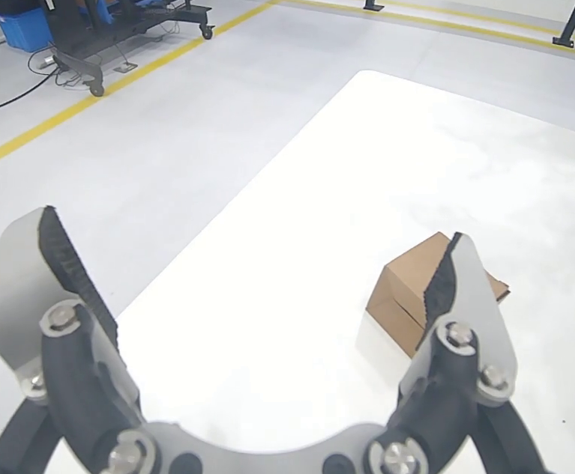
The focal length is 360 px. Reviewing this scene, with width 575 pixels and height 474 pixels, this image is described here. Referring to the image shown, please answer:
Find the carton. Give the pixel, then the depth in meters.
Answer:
[401, 297], 0.336 meters

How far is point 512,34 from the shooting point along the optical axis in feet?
8.485

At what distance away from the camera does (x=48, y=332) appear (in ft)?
0.252

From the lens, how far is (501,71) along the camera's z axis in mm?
2183

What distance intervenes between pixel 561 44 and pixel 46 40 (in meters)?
3.673

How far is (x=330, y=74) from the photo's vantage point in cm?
209.3

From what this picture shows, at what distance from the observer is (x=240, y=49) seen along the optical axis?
233.3 cm

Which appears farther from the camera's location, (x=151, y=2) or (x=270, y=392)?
(x=151, y=2)

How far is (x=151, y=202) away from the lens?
136.0 cm

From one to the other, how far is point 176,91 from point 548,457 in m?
2.095

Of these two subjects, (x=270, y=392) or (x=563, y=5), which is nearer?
(x=270, y=392)

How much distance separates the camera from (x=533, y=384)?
0.355 metres

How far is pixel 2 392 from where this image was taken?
88.1 centimetres

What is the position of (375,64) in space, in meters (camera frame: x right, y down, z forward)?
(0.548, -1.073, 2.199)

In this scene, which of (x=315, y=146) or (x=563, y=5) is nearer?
(x=315, y=146)

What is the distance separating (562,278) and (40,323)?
0.538 meters

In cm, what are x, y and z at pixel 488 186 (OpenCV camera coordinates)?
(30.4, -7.7, 54.8)

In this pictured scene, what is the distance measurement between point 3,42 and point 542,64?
152.45 inches
